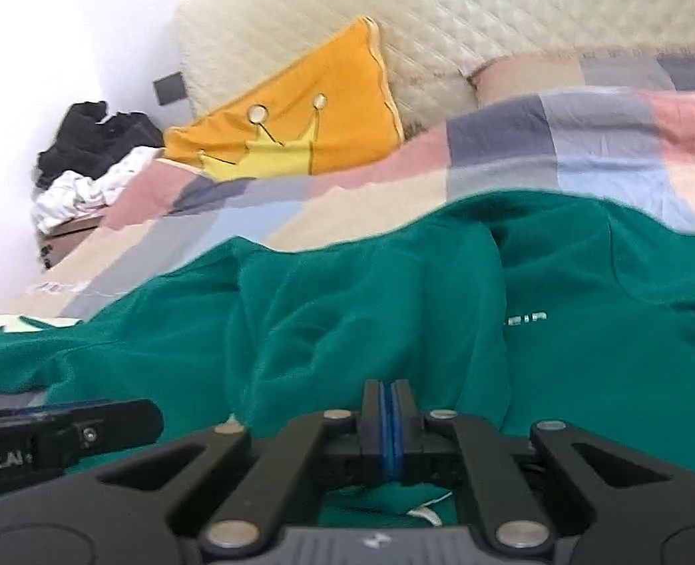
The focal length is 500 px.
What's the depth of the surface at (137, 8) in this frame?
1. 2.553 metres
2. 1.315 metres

2

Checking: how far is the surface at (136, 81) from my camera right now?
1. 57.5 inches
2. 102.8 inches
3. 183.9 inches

1

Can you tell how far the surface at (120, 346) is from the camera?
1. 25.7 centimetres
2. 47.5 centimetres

2

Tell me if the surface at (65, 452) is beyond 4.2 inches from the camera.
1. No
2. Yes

2

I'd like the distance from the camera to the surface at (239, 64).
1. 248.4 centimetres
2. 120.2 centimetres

2

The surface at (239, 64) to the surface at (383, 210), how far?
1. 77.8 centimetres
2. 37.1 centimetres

1

